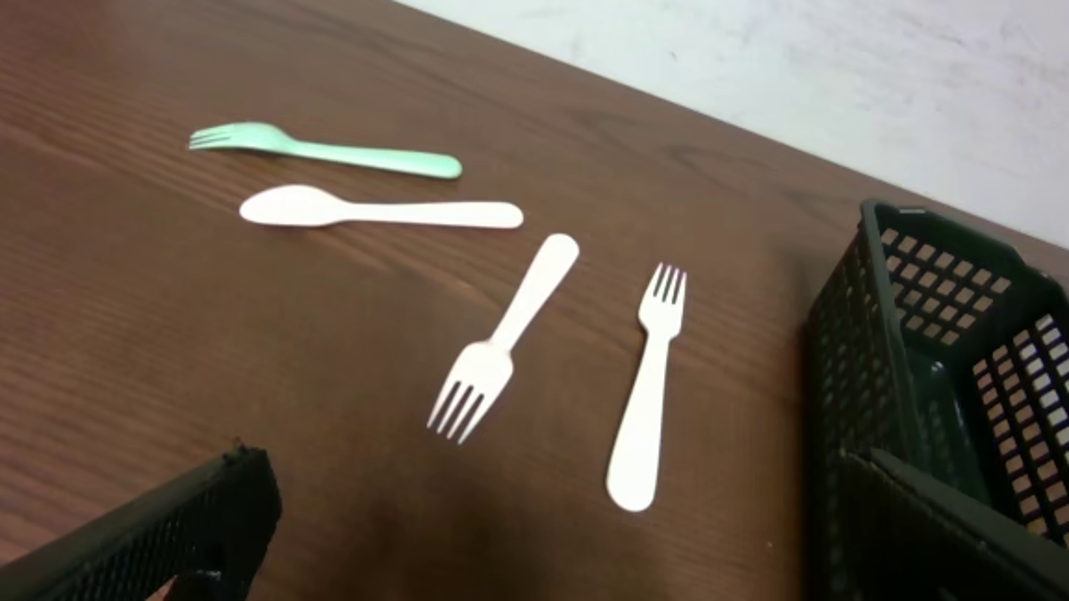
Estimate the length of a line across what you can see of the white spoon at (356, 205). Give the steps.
True size ≈ 15.9 cm
Edges: (242, 205), (518, 207)
Size in the image = sqrt((518 - 242)^2 + (207 - 205)^2) = 276 px
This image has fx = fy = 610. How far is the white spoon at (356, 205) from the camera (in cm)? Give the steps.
Distance from the camera = focal length * true size / size in the image = 610 * 15.9 / 276 = 35.1 cm
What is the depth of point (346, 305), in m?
0.298
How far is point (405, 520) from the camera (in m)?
0.232
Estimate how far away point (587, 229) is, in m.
0.400
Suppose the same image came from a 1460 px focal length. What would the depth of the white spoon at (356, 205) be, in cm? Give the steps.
Distance from the camera = focal length * true size / size in the image = 1460 * 15.9 / 276 = 84.1 cm
